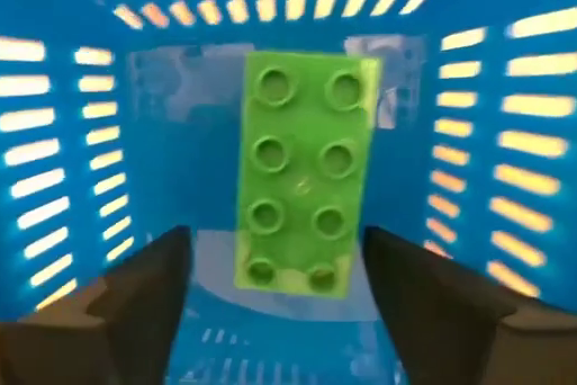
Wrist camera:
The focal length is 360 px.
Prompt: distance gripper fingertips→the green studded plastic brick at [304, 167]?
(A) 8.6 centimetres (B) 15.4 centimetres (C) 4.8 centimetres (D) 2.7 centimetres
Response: D

